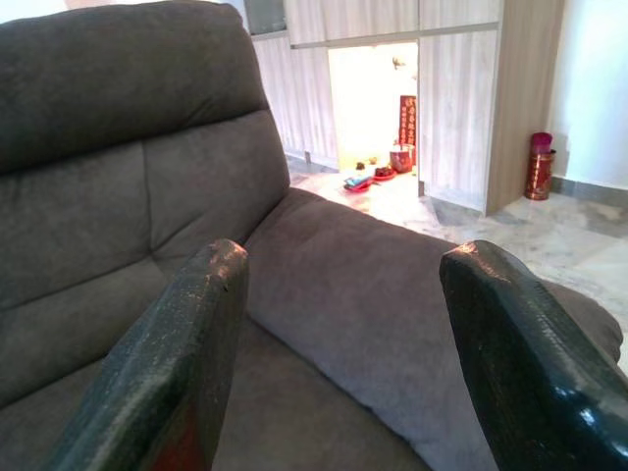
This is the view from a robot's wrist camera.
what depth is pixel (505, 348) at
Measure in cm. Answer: I'd say 6.9 cm.
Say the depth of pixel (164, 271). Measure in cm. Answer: That's 70.2 cm.
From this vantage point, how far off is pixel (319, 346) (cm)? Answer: Roughly 57.3 cm.
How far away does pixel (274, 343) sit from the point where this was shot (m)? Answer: Pixel (274, 343) sits about 0.628 m away.
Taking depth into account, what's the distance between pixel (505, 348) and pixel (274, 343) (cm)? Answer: Approximately 58.9 cm.
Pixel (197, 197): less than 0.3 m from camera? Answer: nope
